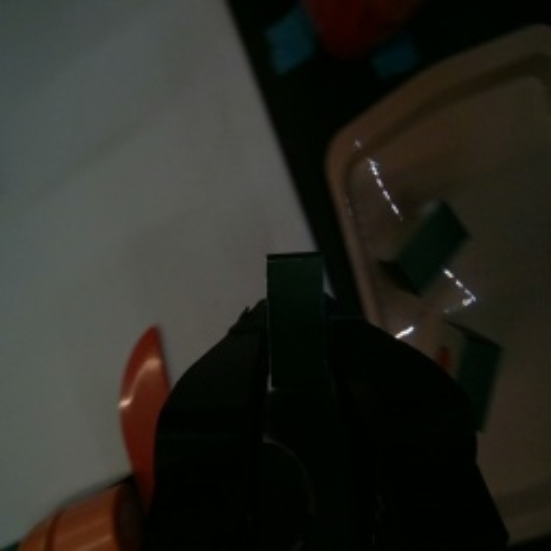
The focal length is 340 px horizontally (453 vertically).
### How far away from the viewer does the spot at pixel (x=375, y=125) sit? Give it in centimeters. Return JSON.
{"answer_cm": 22.5}

### how far the spot at pixel (x=375, y=125) from the spot at pixel (x=20, y=509)
Give it in centimeters. Return JSON.
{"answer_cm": 32.3}

### Now find how far the spot at pixel (x=515, y=323) is from the spot at pixel (x=3, y=272). Give it in centimeters. Return JSON.
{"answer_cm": 35.8}

### From where this photo was taken, how far away is the spot at pixel (x=48, y=67)? Give it in centimeters. Return JSON.
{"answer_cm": 23.0}

